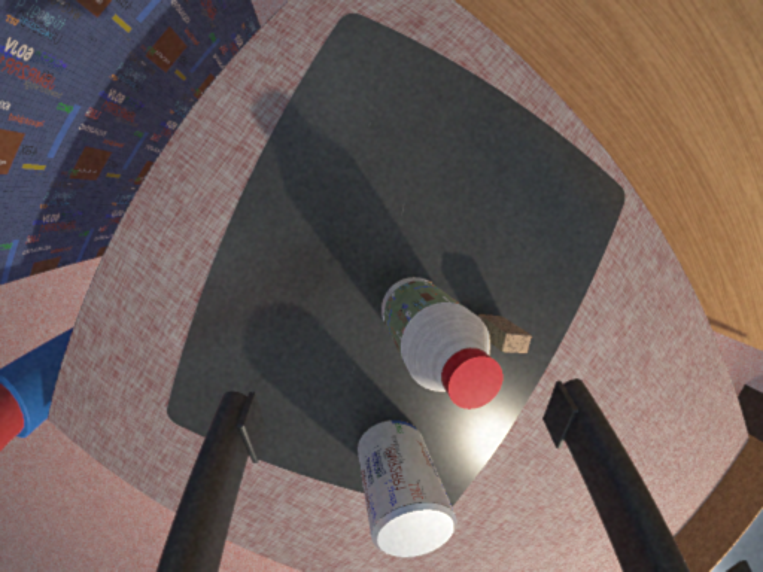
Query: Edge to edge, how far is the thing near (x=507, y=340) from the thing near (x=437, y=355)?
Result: 0.036 metres
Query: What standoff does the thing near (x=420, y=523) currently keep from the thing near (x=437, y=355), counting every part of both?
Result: 0.084 metres
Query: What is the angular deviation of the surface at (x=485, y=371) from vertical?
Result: 90 degrees
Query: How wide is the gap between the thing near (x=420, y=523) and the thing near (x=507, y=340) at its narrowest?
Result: 0.111 metres
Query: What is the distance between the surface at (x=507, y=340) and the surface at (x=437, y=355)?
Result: 0.106 metres
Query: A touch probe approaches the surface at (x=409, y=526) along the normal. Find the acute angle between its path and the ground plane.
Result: 90 degrees
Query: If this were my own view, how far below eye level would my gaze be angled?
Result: 76 degrees
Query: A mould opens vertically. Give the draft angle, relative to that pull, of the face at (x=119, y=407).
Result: 90 degrees
